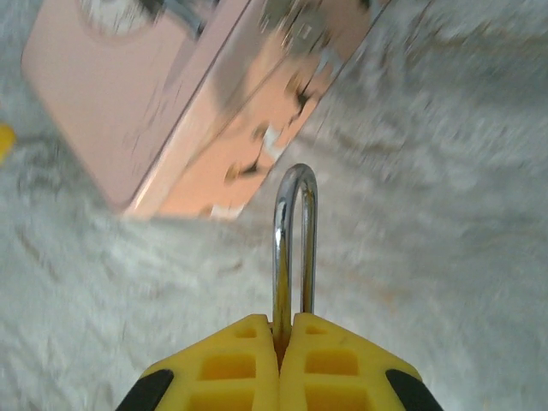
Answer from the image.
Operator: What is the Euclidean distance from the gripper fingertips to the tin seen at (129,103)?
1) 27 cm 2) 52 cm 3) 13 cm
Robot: 3
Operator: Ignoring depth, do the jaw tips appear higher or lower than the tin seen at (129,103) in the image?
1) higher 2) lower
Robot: 2
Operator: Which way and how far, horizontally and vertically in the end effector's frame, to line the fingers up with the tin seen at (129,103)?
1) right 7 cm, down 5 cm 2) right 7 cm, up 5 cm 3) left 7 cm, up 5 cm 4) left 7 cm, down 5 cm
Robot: 3
